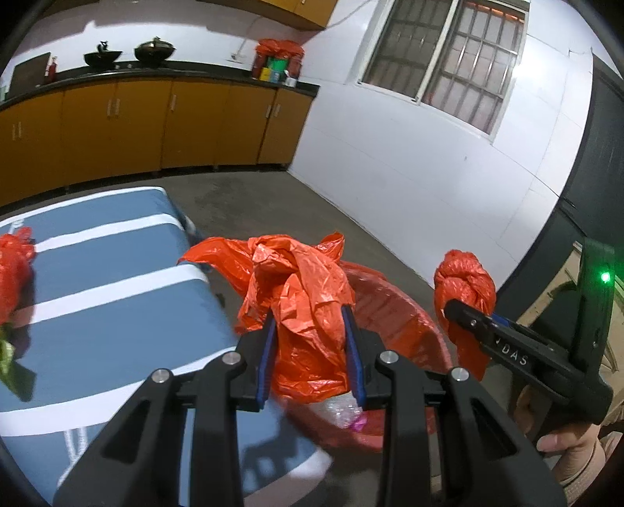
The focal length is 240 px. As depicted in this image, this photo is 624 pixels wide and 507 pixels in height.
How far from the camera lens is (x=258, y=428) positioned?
0.16m

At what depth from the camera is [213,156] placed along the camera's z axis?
156.5 cm

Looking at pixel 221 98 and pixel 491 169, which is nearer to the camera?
pixel 491 169

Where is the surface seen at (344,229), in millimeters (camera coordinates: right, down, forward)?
(226, -175, 1604)

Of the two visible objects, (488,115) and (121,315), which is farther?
(488,115)

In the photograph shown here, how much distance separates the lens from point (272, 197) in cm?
163.5

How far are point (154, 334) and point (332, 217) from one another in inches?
61.84

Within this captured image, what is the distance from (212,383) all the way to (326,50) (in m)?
2.30

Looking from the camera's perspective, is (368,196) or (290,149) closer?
(368,196)

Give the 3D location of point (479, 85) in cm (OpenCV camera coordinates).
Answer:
(110.7, -111.2, 97.0)

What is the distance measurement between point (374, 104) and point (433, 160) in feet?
1.92

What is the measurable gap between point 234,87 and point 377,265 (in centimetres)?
151.9

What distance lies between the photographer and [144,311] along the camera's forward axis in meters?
0.20

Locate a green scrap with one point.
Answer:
(8, 359)

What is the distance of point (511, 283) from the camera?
3.395 feet

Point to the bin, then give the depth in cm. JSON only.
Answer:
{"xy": [394, 312], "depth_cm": 38.0}

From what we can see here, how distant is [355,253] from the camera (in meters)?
1.41

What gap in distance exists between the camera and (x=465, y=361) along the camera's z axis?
167 millimetres

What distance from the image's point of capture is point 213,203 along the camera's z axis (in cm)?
134.8
